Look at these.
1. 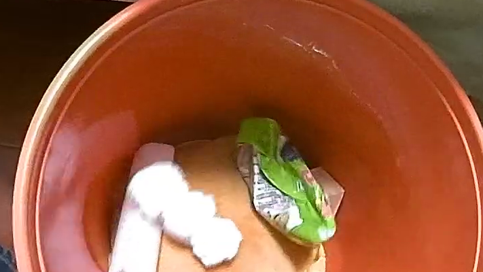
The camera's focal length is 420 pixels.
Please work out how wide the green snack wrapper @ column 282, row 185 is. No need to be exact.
About 0.05 meters.
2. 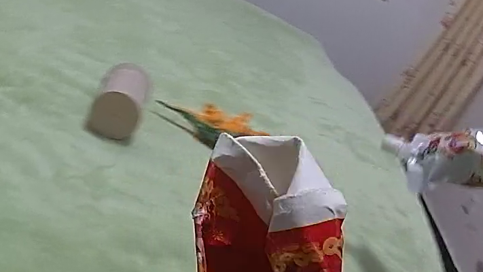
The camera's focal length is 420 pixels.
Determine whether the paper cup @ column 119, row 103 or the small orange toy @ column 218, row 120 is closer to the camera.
The paper cup.
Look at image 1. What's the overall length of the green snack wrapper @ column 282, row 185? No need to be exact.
About 0.11 meters.
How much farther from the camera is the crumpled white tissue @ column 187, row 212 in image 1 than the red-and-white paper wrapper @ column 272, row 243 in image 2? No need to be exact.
0.20 meters.
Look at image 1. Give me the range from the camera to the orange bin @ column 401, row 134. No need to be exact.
About 0.25 meters.
